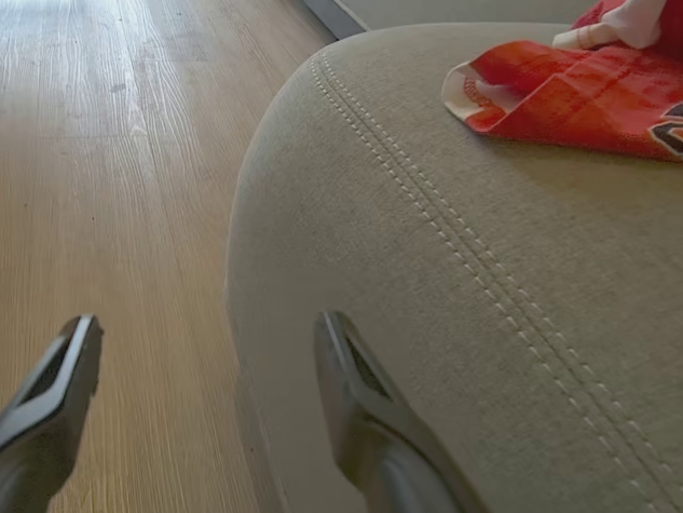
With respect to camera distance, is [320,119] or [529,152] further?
[320,119]

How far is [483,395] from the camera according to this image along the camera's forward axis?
194 mm

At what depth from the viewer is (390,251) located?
238 millimetres

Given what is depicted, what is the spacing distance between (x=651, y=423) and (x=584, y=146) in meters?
0.12

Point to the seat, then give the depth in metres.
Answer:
[538,339], 0.189 metres

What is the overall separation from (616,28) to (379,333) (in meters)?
0.19

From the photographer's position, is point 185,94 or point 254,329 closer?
point 254,329

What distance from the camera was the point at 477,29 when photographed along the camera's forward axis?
0.34 m

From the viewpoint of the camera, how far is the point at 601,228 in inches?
8.39

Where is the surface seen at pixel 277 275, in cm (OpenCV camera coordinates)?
(-3.7, 1.2, 31.9)

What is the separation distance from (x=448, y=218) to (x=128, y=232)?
20.73 inches

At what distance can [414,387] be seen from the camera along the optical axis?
0.707 feet

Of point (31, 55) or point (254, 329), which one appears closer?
point (254, 329)

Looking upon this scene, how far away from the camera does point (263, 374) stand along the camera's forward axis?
35.8cm

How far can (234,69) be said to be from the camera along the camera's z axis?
41.84 inches

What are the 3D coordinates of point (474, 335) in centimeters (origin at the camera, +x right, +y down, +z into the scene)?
(4.3, 2.7, 20.2)

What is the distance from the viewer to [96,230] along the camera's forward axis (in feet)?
2.10

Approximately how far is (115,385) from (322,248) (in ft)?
1.06
